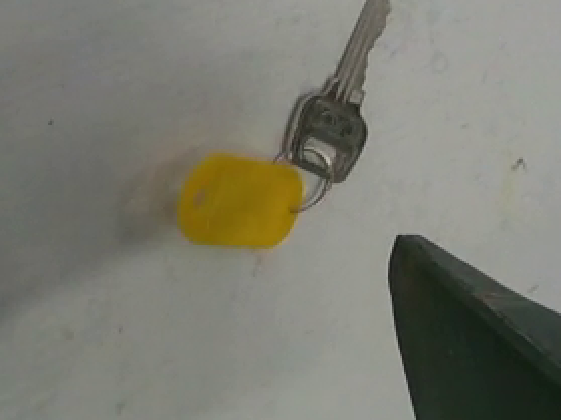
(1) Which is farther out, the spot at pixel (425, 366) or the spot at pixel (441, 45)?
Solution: the spot at pixel (441, 45)
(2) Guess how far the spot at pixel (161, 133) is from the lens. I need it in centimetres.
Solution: 18.3 cm
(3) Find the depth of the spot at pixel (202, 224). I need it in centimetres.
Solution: 18.2 cm
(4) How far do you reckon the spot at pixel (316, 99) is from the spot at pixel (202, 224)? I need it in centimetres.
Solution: 4.8 cm
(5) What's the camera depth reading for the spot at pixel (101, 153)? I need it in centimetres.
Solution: 17.6 cm
